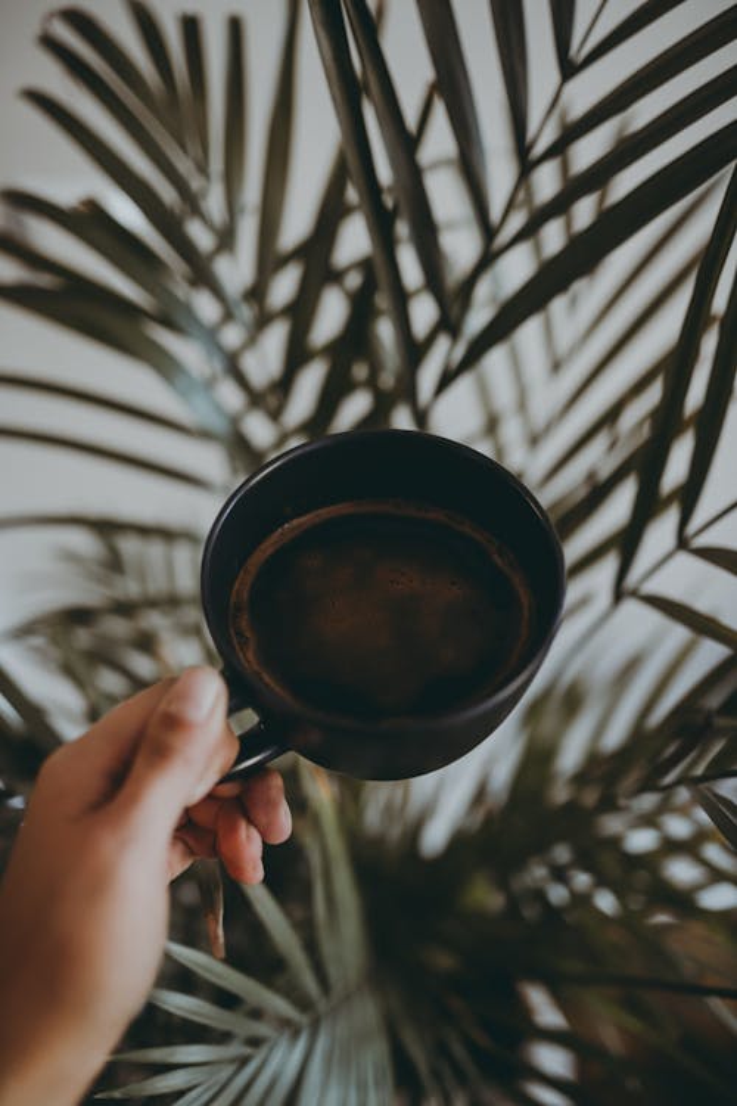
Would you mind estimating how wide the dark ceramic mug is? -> Around 9.1 centimeters.
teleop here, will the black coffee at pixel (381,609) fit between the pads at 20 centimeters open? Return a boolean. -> True
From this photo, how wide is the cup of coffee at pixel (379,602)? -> Around 9.2 centimeters.
